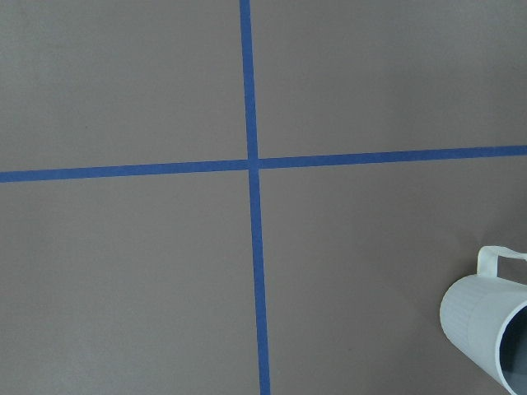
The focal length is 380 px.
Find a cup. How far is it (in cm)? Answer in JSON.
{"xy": [483, 310], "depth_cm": 30.4}
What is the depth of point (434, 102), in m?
0.368
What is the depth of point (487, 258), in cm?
35.4
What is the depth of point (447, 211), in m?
0.368
